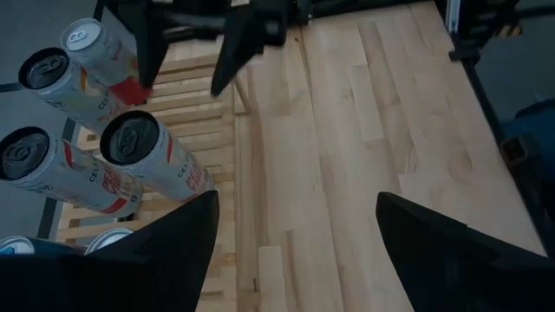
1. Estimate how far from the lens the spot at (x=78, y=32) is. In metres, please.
Around 0.346 metres.
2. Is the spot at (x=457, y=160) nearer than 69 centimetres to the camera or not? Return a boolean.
true
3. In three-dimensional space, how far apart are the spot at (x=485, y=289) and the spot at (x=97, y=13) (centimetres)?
~263.5 centimetres
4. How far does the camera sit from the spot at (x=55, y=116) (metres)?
The depth is 1.697 metres.
